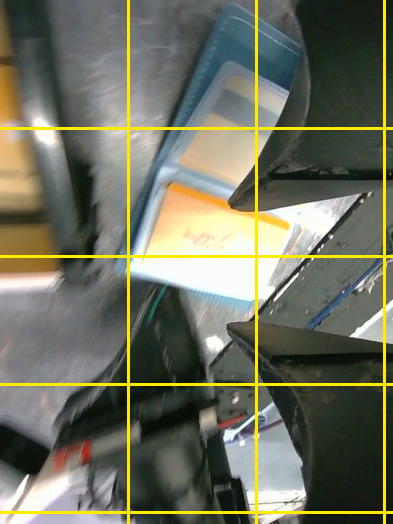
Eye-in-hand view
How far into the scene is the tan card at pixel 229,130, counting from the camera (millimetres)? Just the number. 176
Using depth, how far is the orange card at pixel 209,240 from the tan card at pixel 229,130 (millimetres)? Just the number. 66
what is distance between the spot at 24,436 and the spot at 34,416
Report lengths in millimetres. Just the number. 120
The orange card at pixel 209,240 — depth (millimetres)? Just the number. 204
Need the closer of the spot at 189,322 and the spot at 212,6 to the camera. spot at 212,6
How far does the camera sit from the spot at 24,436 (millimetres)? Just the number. 219
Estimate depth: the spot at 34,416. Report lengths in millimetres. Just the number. 323
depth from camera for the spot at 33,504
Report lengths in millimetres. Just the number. 181
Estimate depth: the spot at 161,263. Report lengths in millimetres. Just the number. 204
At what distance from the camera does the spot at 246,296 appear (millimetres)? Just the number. 234
